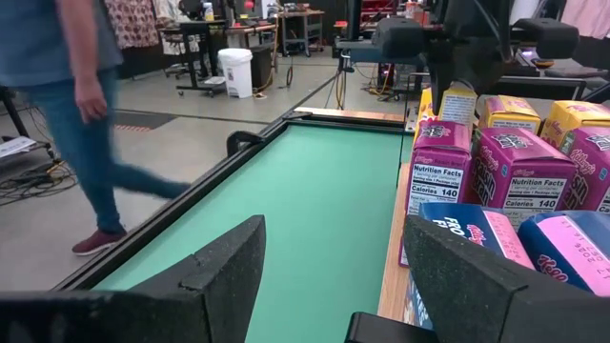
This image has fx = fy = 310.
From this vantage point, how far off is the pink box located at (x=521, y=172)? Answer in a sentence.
The image puts the pink box located at (x=521, y=172) at a depth of 20.6 centimeters.
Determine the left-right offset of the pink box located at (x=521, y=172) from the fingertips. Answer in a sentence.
The left-right offset of the pink box located at (x=521, y=172) with respect to the end effector is 13.3 centimeters to the right.
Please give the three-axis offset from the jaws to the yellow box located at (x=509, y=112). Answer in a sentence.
Measured from the fingertips in the gripper frame, the yellow box located at (x=509, y=112) lies 17.5 centimeters to the right, 1.2 centimeters up and 18.9 centimeters forward.
